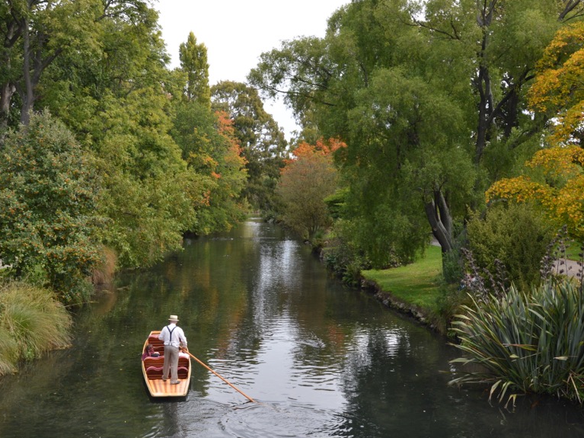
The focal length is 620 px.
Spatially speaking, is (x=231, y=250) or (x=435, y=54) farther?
(x=231, y=250)

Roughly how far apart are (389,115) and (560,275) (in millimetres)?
9499

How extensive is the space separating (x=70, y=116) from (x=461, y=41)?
2060 centimetres

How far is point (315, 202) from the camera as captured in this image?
172 feet

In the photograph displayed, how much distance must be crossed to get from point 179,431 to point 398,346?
9669mm

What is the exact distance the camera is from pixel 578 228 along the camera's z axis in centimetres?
1805

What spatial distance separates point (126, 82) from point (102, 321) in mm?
19315

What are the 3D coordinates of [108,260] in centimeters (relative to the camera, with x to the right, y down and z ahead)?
(-889, 203, 2957)

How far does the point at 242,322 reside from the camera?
23.8m

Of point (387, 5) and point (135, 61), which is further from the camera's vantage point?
point (135, 61)

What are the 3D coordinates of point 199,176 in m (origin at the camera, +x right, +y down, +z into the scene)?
(-7.34, -3.39, 48.82)

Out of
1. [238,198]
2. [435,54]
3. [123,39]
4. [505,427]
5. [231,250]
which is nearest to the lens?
[505,427]

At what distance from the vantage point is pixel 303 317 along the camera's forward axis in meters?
25.1

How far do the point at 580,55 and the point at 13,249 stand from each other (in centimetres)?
1824

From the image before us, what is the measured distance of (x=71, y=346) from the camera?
1930 cm

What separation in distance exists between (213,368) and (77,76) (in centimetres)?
2201

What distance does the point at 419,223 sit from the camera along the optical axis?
2549 centimetres

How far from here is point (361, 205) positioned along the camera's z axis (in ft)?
89.5

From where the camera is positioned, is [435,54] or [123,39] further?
[123,39]

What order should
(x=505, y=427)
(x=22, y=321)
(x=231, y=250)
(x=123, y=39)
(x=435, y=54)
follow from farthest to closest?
1. (x=231, y=250)
2. (x=123, y=39)
3. (x=435, y=54)
4. (x=22, y=321)
5. (x=505, y=427)

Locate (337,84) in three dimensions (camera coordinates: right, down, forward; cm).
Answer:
(192, -572, 2628)

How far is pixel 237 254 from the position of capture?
48.5 m

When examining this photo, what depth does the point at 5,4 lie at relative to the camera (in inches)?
1209
